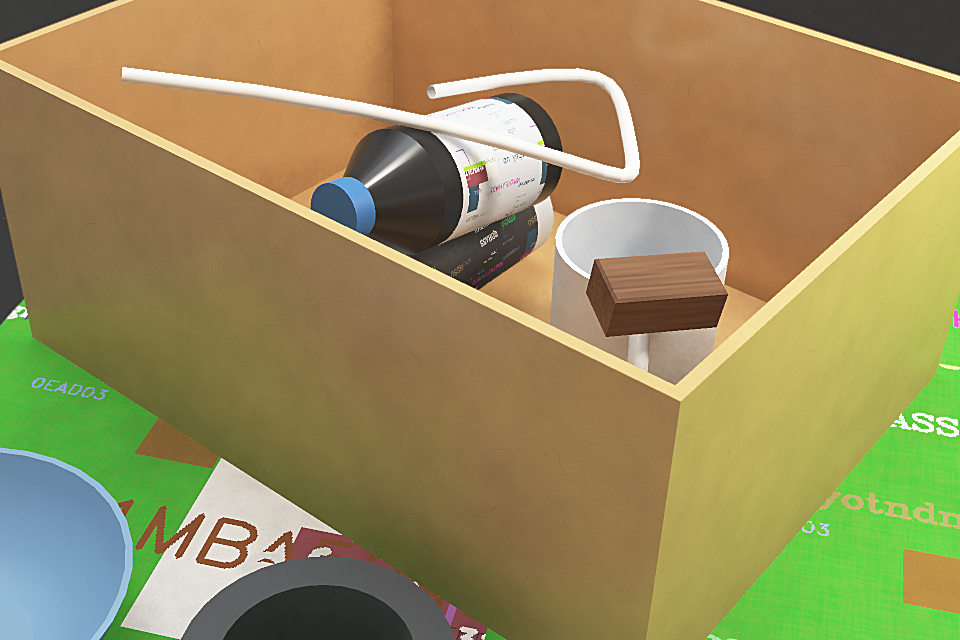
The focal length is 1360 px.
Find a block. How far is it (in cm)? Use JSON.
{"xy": [655, 293], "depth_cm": 61.4}
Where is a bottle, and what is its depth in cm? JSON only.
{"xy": [442, 176], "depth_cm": 65.2}
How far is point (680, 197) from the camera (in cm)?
79.7
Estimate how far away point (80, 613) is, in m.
0.58
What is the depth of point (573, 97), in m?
0.81
